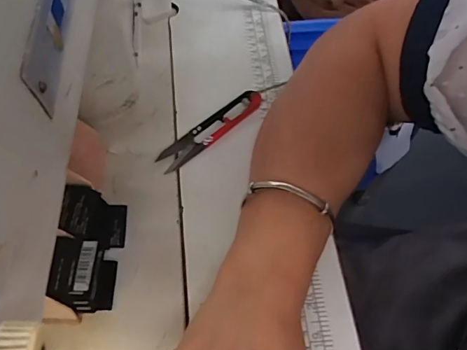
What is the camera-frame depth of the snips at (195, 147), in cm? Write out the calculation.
Edge pixels: (164, 173), (261, 101)
Real size across the view ~ 10.3 cm
Size in pixels = sqrt((261 - 164)**2 + (173 - 101)**2) = 121 px
Focal length ~ 440 px
Distance from the camera = focal length * real size / size in pixels = 440 * 10.3 / 121 = 37.5 cm
